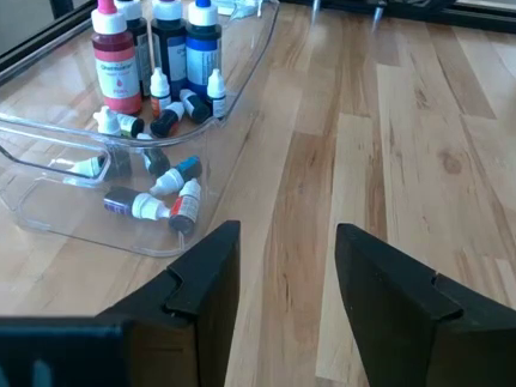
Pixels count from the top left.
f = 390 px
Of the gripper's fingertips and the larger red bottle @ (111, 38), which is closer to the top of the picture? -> The larger red bottle @ (111, 38).
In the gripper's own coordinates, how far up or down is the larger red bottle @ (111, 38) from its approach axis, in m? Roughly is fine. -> Up by 0.05m.
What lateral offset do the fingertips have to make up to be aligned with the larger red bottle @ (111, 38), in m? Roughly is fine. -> Left by 0.14m.
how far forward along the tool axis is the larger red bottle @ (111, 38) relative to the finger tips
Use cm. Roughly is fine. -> 25cm.
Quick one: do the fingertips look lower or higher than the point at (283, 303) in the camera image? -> Higher.
